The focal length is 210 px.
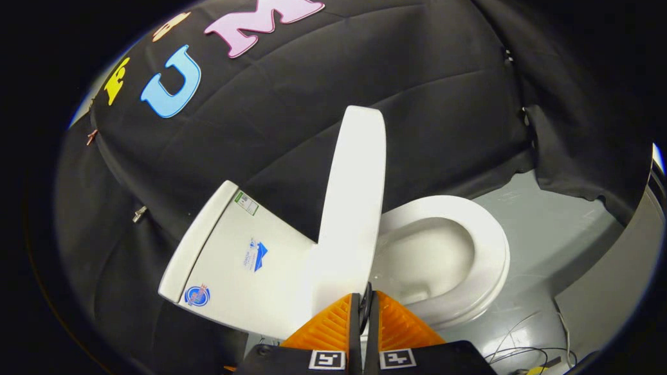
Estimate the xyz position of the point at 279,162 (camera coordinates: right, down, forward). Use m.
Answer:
(-0.195, -0.107, 0.741)

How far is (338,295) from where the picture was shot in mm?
128

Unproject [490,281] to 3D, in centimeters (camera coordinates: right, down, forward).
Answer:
(24.1, 16.3, 22.8)

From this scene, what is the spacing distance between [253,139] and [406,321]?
28.91 inches

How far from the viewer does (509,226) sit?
0.579 m

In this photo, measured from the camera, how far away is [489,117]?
2.006 feet

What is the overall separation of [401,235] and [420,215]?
0.079 meters

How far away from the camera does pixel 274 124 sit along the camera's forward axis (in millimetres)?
660

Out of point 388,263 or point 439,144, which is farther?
point 439,144

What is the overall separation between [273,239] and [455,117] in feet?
2.440

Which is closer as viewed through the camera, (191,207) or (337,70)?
(337,70)

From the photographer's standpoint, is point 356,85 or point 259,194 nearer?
point 356,85

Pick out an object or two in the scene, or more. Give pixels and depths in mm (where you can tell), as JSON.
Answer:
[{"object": "seat ring", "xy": [484, 255]}, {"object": "bowl", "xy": [425, 255], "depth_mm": 472}, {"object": "grey floor", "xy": [550, 242]}, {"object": "tank", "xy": [235, 261], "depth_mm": 380}]

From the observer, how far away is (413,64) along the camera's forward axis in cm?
53.2

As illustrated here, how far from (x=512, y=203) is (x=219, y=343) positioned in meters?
1.693

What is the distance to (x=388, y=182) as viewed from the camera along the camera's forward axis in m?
0.795

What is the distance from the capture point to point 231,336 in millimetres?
804

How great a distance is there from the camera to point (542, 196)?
551mm
